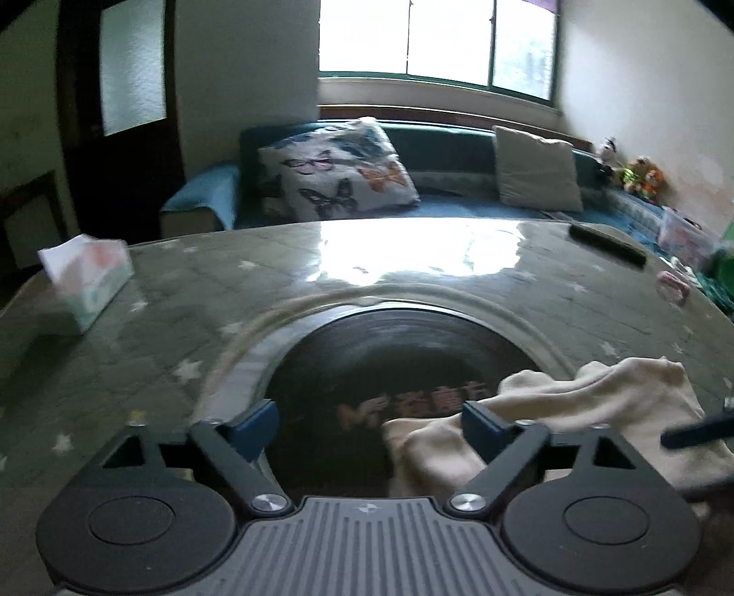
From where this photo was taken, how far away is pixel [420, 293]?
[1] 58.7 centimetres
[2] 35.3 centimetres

2

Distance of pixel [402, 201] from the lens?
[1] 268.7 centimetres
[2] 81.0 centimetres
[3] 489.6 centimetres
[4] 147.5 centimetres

4

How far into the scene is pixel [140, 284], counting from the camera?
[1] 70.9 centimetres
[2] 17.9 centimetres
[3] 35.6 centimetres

3

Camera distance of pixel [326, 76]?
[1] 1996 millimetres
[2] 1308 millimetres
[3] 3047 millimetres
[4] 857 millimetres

1

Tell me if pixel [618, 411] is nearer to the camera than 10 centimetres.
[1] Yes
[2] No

2

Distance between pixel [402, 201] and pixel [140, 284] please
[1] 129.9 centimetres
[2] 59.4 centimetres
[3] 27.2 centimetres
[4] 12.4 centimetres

1

